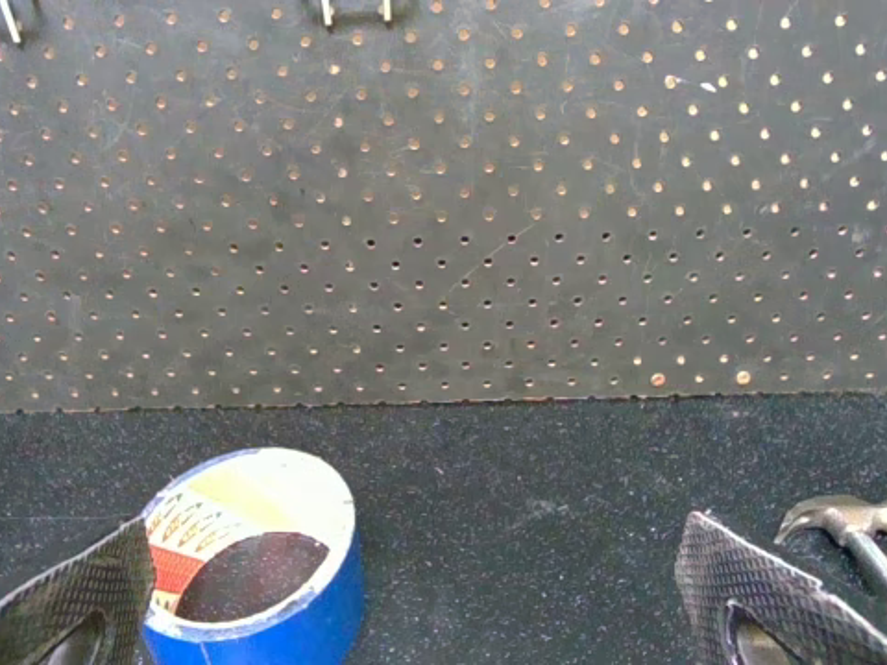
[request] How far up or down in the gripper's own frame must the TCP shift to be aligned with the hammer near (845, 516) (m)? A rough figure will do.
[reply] 0.12m down
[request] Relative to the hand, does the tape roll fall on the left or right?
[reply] left
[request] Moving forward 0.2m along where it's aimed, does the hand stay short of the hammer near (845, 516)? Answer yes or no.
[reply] no
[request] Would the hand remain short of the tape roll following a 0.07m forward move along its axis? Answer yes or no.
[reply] yes
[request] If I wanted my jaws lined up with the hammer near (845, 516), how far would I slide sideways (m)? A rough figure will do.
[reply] 0.19m right
